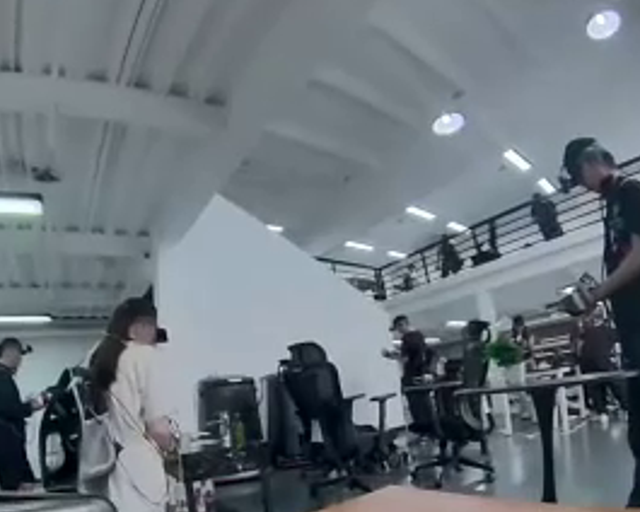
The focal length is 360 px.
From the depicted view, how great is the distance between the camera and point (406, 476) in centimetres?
249.1

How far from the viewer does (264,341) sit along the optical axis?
150.13 inches

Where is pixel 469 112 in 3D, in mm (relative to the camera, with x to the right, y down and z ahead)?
(2517, -2480, 6229)

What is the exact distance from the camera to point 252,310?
12.710 ft

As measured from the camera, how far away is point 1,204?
1913 millimetres

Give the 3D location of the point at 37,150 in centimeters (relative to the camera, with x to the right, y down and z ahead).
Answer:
(-179.8, -81.0, 204.0)

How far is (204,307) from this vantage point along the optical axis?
3378mm

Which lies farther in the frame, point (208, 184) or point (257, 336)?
point (257, 336)

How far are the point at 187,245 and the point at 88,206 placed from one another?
1.033 metres

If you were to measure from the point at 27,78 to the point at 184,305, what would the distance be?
2.218 meters

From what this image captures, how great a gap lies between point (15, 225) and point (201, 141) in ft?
6.544

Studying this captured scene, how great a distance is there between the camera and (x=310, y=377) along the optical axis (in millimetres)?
2107

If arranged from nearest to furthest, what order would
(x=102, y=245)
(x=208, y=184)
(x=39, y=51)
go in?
(x=39, y=51) → (x=208, y=184) → (x=102, y=245)

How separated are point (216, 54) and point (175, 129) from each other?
0.473m

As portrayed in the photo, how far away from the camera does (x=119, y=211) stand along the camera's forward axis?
9.621 feet

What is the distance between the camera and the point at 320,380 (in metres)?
2.079

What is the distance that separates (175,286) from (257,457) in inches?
80.08

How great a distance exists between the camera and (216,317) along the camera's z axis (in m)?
3.453

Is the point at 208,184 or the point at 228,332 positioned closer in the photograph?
the point at 208,184

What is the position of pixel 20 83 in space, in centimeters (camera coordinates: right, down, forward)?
(-143.6, -98.7, 149.6)

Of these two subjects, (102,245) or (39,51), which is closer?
(39,51)

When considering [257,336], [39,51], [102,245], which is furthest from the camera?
[257,336]

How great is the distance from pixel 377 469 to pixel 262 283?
2.366 metres
